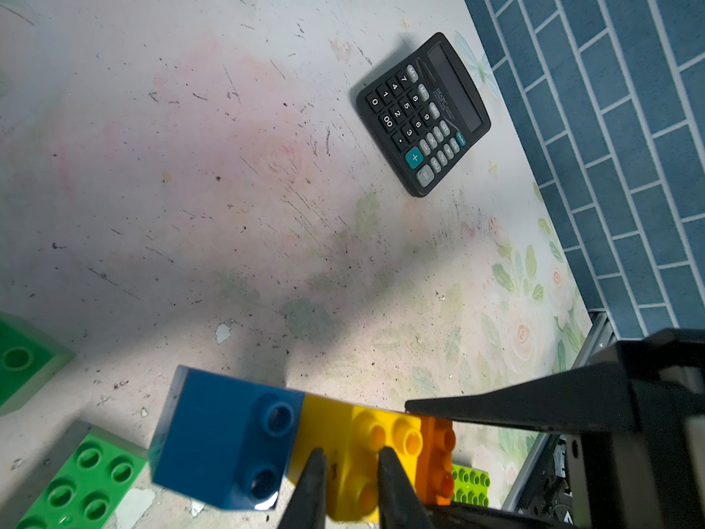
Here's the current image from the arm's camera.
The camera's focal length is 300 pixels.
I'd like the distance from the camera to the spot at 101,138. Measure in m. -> I'd estimate 0.189 m.
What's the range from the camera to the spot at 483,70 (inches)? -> About 19.0 in from the camera.
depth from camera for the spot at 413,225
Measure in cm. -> 32.3 cm, roughly.
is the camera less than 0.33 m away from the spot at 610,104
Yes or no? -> no
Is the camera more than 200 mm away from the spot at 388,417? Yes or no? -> no
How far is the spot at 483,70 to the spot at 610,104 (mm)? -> About 193 mm apart.
